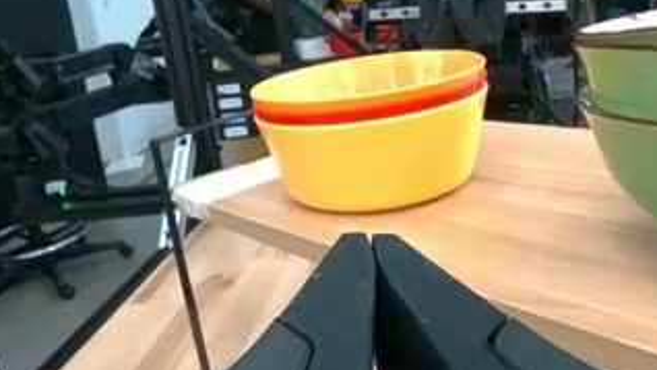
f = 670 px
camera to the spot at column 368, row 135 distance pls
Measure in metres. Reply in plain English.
The spot at column 368, row 135 sits 0.294 m from the camera.

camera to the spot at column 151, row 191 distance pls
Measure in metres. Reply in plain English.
The spot at column 151, row 191 sits 0.912 m from the camera.

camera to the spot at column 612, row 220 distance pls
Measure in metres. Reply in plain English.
The spot at column 612, row 220 sits 0.267 m from the camera.

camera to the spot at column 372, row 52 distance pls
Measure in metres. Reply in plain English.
The spot at column 372, row 52 sits 0.604 m from the camera.

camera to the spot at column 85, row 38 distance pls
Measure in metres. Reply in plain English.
The spot at column 85, row 38 sits 3.320 m from the camera.

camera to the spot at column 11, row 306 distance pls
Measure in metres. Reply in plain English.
The spot at column 11, row 306 sits 2.677 m from the camera.

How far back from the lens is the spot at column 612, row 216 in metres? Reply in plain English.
Relative to the camera, the spot at column 612, row 216 sits at a depth of 0.272 m.

